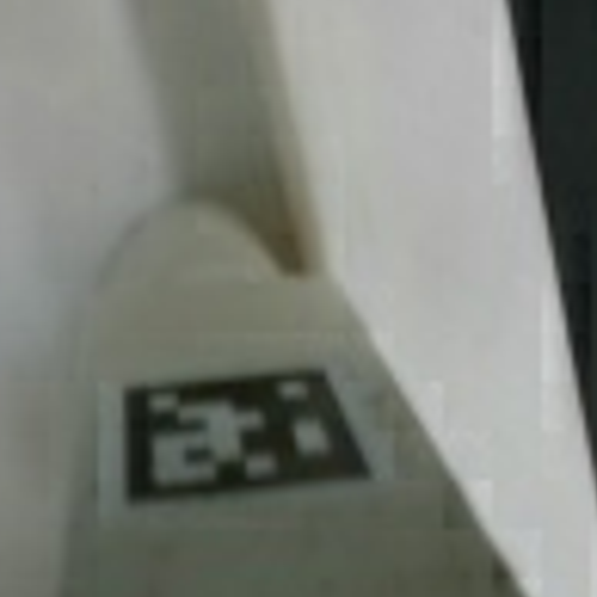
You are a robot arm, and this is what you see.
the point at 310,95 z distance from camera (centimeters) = 12
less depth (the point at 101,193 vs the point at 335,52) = point at 335,52
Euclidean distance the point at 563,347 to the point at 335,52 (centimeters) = 4
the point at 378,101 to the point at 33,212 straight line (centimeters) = 5
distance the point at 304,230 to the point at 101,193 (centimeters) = 3
